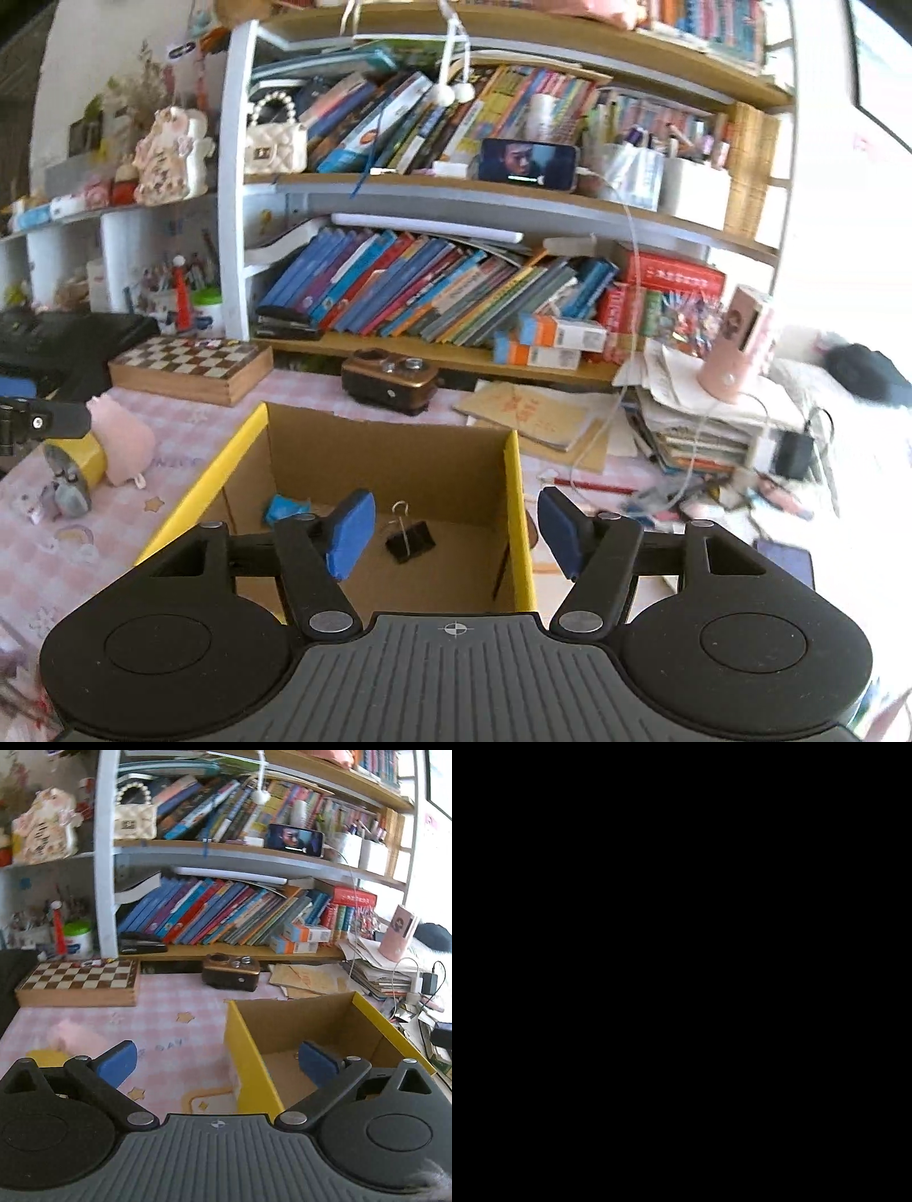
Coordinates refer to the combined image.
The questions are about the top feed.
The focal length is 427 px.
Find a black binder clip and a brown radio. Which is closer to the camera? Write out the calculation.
Black binder clip: at (409, 540), depth ≈ 37.9 cm
Brown radio: at (391, 380), depth ≈ 58.9 cm
Depths: 37.9 < 58.9
Closer to the camera: black binder clip
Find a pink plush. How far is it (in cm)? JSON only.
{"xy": [123, 440], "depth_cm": 37.7}
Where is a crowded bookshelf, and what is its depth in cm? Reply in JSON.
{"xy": [433, 286], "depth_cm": 71.5}
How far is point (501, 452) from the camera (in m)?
0.38
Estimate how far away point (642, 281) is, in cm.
69.8
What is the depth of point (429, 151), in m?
0.61
